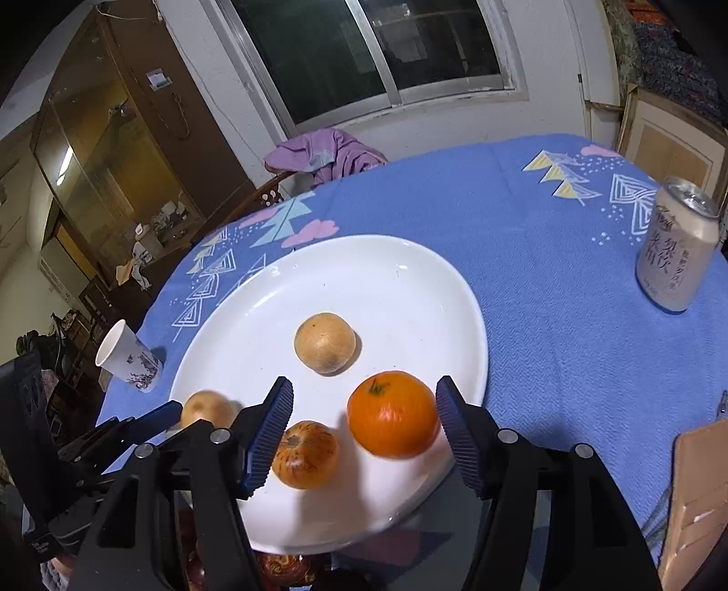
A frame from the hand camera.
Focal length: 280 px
Query: For this image, is point (172, 408) less than 90 millimetres away from the camera? Yes or no?
Result: No.
Query: Is point (452, 383) or point (192, 198) the nearer one?
Result: point (452, 383)
Query: What depth does the camera see point (216, 107) at? Answer in millimetres.
Result: 932
Query: how far is it point (345, 499) to point (192, 198)
Answer in millimetres.
Result: 1191
Query: Say the depth of point (345, 499). Answer in millimetres.
Result: 129
Query: In this picture, how far from the camera is point (360, 176)? Answer in millimetres.
Result: 420
